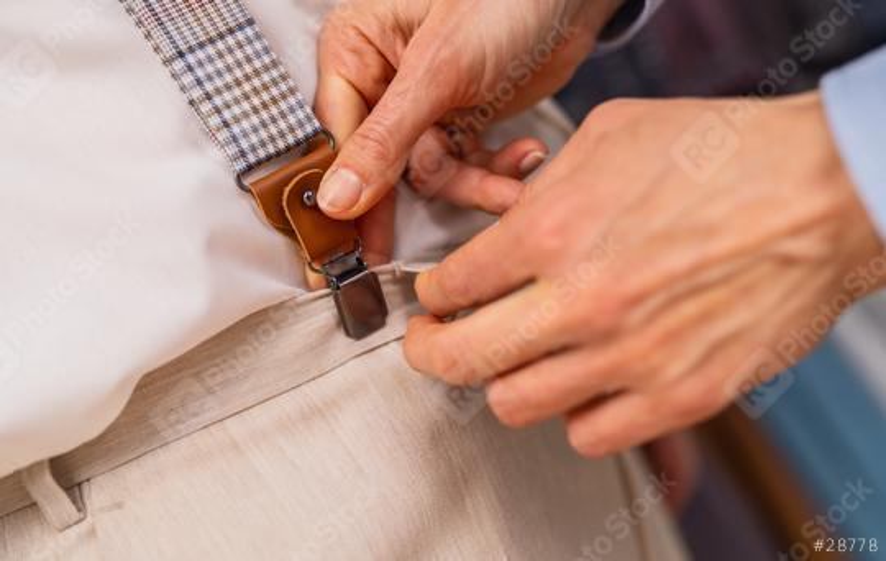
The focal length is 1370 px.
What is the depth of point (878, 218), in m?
0.419
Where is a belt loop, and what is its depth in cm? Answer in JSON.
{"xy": [51, 497], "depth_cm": 48.5}
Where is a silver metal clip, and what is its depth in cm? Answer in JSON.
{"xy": [356, 296], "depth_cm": 52.2}
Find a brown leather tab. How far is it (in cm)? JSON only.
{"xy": [301, 214], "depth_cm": 51.7}
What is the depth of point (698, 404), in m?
0.447
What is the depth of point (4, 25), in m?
0.493
